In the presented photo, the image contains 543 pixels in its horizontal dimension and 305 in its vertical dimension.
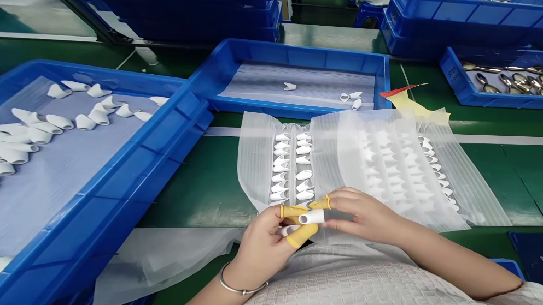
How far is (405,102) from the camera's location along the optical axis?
1.554 feet

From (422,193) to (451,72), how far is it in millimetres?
684

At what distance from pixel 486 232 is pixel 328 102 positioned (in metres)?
1.696

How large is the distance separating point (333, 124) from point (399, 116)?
0.183 metres

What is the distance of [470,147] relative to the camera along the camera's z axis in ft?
1.230

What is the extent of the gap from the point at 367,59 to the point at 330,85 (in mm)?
191

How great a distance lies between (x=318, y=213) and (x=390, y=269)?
128 mm

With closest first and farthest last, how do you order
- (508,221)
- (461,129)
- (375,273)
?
(375,273) → (508,221) → (461,129)

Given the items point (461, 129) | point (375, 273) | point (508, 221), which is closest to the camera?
point (375, 273)

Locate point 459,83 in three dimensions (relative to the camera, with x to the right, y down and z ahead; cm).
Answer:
(67.5, -34.8, 49.6)

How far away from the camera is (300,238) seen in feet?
0.643

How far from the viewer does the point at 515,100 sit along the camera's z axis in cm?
40.5

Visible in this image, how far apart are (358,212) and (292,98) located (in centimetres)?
51.9

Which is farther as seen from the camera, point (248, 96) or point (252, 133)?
point (248, 96)

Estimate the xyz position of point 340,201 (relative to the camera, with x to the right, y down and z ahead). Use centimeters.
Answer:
(8.8, 8.5, 20.0)

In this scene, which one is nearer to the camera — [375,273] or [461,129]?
[375,273]

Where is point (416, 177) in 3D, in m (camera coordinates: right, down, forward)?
(0.342, 0.075, 0.325)

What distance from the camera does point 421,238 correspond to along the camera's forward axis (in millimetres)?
162

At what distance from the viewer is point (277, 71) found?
0.712 m

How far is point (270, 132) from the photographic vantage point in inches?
18.52

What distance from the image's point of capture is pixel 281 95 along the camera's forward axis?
608 mm

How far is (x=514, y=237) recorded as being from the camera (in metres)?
0.663
